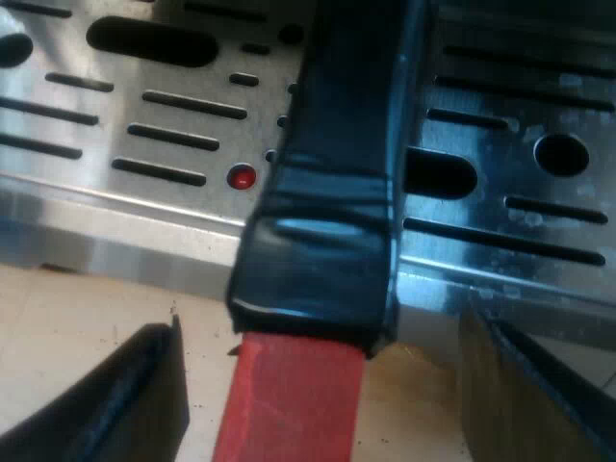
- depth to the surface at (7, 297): 260 millimeters.
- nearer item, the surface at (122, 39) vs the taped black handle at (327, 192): The taped black handle at (327, 192).
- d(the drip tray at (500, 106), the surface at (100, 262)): 163 millimeters.
